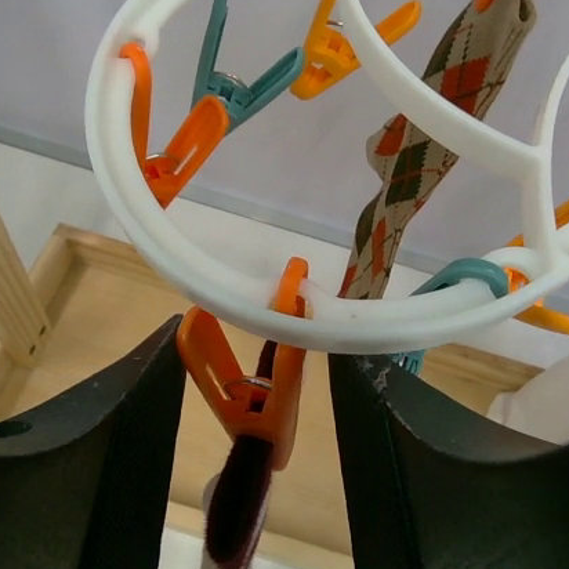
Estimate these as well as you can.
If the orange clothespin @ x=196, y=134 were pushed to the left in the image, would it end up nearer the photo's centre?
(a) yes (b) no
b
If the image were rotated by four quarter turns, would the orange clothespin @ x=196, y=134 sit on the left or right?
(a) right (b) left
b
